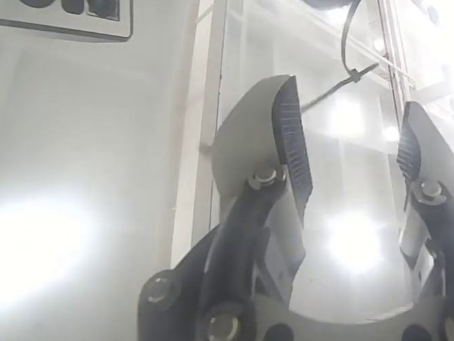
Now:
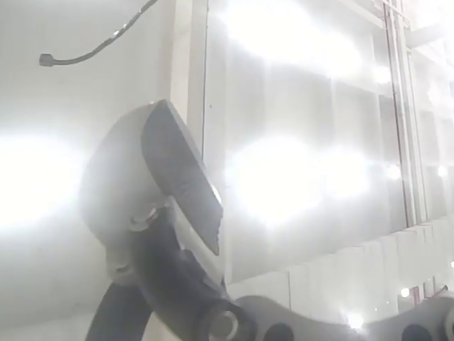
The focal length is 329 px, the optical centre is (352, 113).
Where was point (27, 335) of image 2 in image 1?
out of view
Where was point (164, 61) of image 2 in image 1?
[177, 127]
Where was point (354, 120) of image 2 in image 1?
[364, 181]
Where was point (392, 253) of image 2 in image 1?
hidden
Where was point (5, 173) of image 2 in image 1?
[12, 241]
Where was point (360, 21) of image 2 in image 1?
[367, 83]
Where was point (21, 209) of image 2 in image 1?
[24, 279]
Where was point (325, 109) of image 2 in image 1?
[335, 171]
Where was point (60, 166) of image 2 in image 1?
[67, 234]
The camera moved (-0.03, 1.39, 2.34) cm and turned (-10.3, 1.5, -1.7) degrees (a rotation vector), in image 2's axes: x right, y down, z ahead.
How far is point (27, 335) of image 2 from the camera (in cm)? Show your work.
Match in image 1: out of view, so can't triangulate
Estimated depth ≈ 264.4 cm
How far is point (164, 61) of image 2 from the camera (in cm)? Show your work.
Match in image 1: (177, 127)
Lens distortion: small
Corrected for the turn = (177, 127) rotated by (10.3, -1.5, 1.7) degrees = (164, 62)
Parallax in y = 62 − 61 = 1 px, too small to triangulate
Estimated depth ≈ 388.9 cm
